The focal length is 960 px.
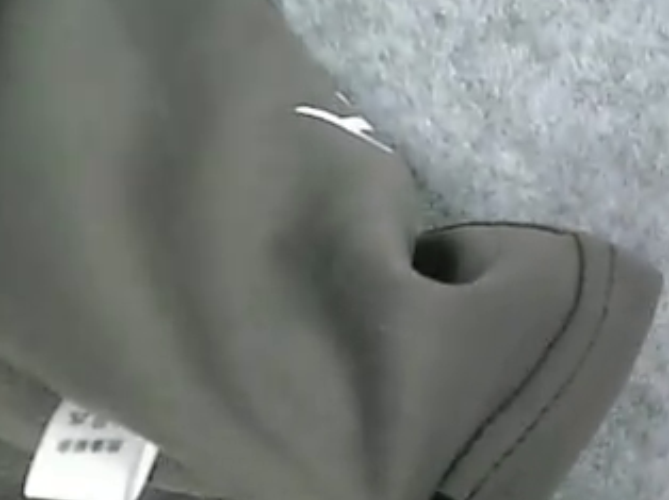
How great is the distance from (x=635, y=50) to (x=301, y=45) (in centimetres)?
8.5

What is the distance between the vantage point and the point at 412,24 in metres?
0.203

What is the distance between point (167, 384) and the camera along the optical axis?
13.4 centimetres

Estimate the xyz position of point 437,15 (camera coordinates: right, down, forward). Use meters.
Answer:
(0.022, -0.049, 0.205)

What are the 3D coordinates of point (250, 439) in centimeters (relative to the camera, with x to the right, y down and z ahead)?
(-1.1, 2.6, 13.0)

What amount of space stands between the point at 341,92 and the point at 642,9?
79 mm

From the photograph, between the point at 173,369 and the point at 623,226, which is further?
the point at 623,226

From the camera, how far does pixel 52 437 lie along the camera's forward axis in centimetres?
14.4

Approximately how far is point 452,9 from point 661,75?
56 mm

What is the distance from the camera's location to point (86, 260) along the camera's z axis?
13.9 centimetres

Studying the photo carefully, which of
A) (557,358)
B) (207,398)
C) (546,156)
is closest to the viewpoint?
(207,398)

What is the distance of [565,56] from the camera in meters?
0.215

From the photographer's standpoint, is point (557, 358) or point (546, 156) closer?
point (557, 358)

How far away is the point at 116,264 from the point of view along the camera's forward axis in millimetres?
139

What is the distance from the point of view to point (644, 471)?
21.9cm

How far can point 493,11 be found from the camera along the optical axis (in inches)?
8.23

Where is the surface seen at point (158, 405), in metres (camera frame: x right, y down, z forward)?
(-0.024, 0.021, 0.134)

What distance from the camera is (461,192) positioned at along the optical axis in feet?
0.674

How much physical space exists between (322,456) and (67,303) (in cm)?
4.2

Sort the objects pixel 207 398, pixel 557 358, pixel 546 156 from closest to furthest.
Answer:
pixel 207 398, pixel 557 358, pixel 546 156

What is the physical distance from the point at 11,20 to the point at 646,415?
15.7 cm

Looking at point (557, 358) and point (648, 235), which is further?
point (648, 235)

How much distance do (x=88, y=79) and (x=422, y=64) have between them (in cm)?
7.9
